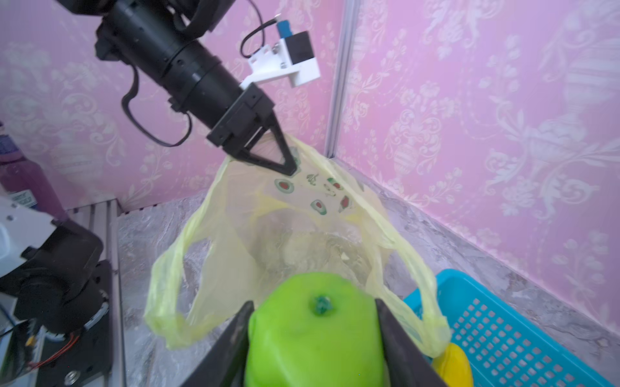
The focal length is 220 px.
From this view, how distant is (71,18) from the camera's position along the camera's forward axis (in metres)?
0.397

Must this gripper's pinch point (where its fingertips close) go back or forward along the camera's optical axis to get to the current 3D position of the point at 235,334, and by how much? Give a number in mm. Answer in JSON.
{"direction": "back", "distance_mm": 21}

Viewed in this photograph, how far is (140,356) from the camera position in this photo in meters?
0.307

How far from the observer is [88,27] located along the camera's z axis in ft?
1.358

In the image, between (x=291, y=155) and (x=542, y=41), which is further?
(x=542, y=41)

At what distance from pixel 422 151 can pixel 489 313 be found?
430 millimetres

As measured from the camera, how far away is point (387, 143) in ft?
2.407

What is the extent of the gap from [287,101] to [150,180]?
1.521ft

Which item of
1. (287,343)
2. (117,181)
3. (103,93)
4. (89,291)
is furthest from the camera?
(117,181)

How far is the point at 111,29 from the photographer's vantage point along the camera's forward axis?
17.7 centimetres

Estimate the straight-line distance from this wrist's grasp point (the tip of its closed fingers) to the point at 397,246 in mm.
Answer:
161

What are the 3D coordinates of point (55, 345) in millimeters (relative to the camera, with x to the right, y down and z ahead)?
(-355, 204, 302)

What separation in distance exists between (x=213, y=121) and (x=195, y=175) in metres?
0.513

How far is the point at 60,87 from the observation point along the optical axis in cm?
42.5

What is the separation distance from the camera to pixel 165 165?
59.9cm

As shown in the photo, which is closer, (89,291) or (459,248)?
(89,291)

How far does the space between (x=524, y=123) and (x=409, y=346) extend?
599 millimetres

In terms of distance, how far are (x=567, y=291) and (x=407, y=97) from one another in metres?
0.559

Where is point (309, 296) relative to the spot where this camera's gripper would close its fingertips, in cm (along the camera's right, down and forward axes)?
(0.0, -1.0, -0.7)

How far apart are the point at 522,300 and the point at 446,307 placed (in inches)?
9.00

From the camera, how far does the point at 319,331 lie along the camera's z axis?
7.4 cm

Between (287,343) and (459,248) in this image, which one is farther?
(459,248)

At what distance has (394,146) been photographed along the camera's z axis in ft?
2.354

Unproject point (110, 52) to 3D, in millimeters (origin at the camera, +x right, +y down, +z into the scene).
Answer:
(-174, -110, 188)

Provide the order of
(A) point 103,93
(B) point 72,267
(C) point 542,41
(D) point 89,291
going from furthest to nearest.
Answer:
(A) point 103,93 > (C) point 542,41 > (D) point 89,291 > (B) point 72,267

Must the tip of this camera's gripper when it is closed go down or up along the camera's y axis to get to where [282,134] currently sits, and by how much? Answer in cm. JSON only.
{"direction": "up", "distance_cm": 10.9}

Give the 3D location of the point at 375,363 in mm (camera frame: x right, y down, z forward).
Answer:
(21, 53, 70)
